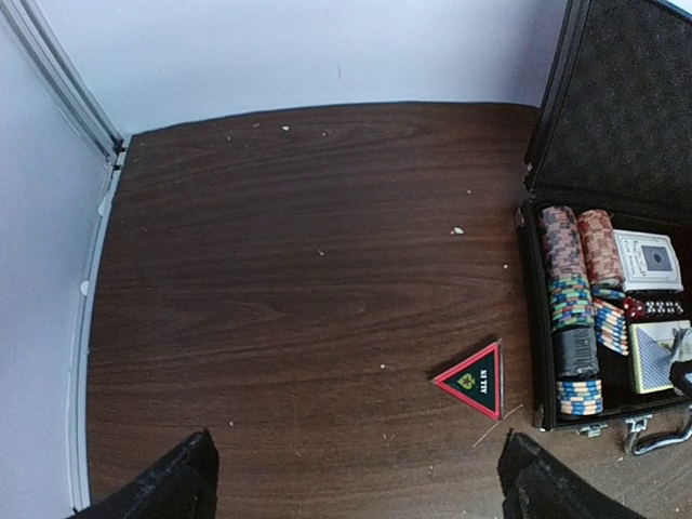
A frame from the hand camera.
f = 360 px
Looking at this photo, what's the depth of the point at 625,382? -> 25 centimetres from the camera.
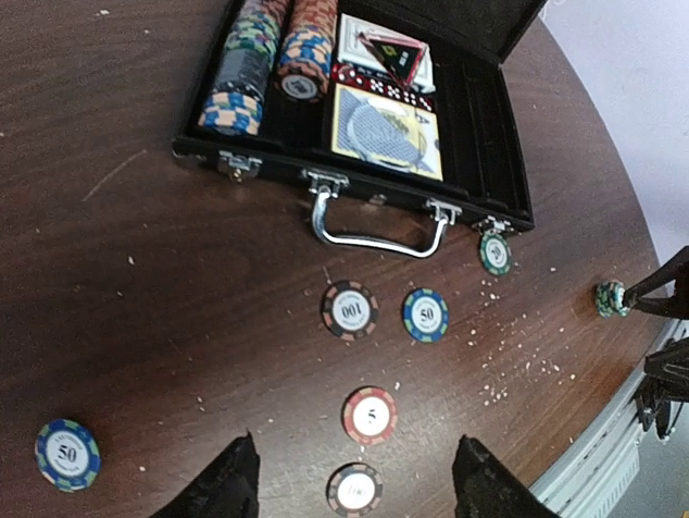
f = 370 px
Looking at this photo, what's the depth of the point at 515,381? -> 29 centimetres from the camera.
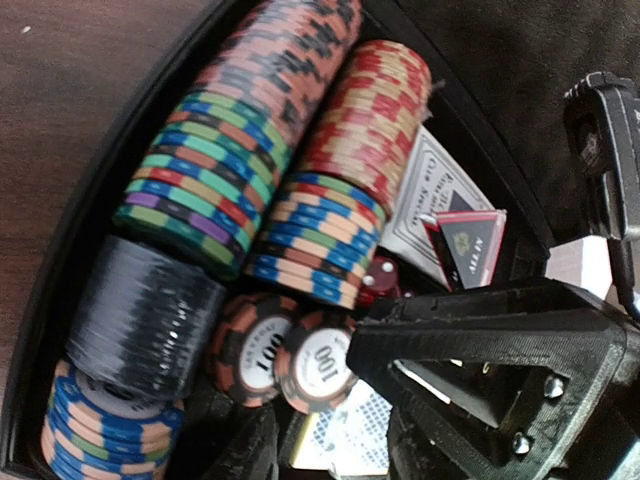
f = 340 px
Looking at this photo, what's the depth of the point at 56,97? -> 8 centimetres from the camera.
